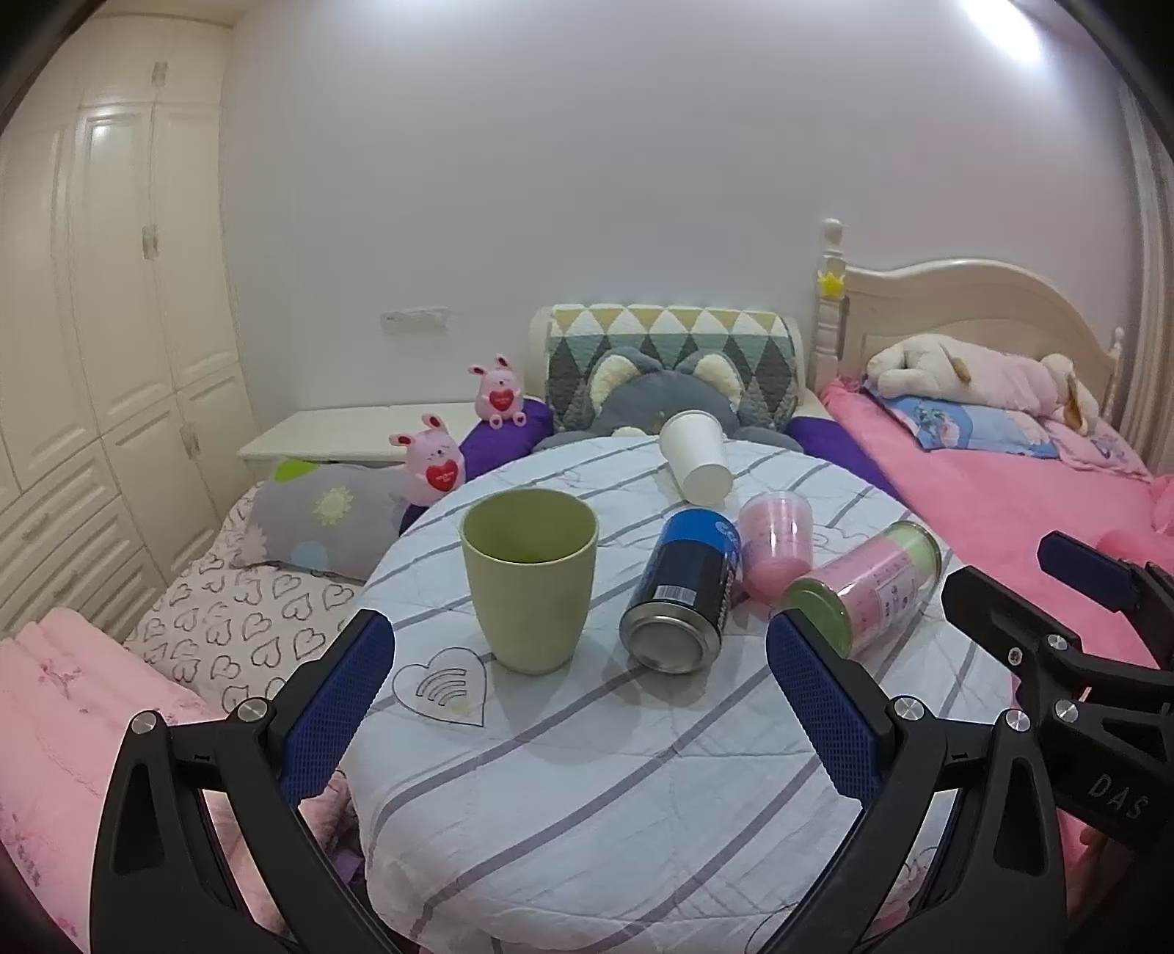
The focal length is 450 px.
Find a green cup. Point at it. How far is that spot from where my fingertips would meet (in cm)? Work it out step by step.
Where the fingertips would meet: at (577, 600), depth ≈ 13.1 cm
Green cup: at (530, 575), depth ≈ 22.3 cm
Forward = object depth - fingertip depth = 22.3 - 13.1 = 9.2 cm
Right of the fingertips ≈ -2.4 cm
Down from the fingertips ≈ 1.2 cm
Distance = sqrt(forward^2 + right^2 + down^2) = sqrt(9.2^2 + (-2.4)^2 + 1.2^2) = 9.6 cm
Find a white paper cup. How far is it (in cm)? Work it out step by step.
Location: (694, 456)
Edges: (671, 474), (725, 449)
Span in the image = sqrt((725 - 671)^2 + (474 - 449)^2) = 60 px
Physical span ≈ 6.0 cm
Distance = focal length * physical span / span in the image = 450 * 6.0 / 60 = 45.0 cm
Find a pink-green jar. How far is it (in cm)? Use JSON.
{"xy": [870, 587], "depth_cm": 23.5}
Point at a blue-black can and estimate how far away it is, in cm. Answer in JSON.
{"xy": [685, 590], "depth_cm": 25.4}
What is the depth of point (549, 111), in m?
0.959
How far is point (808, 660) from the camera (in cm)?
8.3
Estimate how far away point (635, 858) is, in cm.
16.1
